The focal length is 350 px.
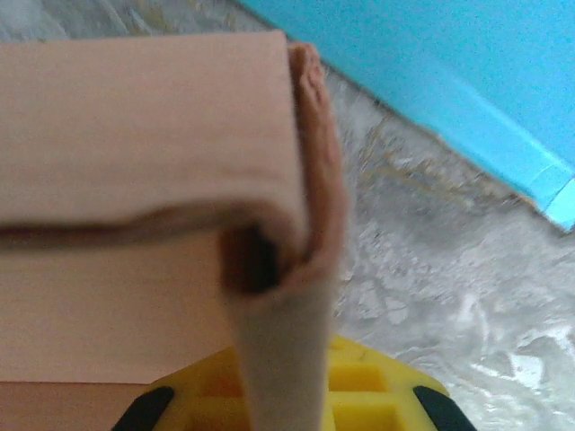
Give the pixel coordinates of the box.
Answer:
(135,108)

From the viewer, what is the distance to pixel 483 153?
174 mm

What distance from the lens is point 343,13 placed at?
141 mm

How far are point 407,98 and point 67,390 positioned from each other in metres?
0.184

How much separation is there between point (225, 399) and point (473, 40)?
0.566ft

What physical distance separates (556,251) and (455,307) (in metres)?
0.078

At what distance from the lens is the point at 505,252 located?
0.197 meters

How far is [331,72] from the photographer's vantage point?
0.497ft

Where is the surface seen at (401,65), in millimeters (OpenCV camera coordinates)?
(49, -66, 152)

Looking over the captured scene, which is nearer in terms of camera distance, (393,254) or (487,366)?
(393,254)

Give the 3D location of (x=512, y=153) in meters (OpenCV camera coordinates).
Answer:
(0.113, -0.031, 0.176)

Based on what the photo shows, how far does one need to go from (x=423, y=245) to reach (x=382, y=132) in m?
0.062

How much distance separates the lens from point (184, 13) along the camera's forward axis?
131mm

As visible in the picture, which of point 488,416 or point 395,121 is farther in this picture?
point 488,416

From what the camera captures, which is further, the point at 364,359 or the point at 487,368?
the point at 487,368

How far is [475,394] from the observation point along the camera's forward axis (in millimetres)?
205

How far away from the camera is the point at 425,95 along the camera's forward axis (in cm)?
15.8

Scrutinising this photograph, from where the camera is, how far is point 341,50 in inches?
5.74
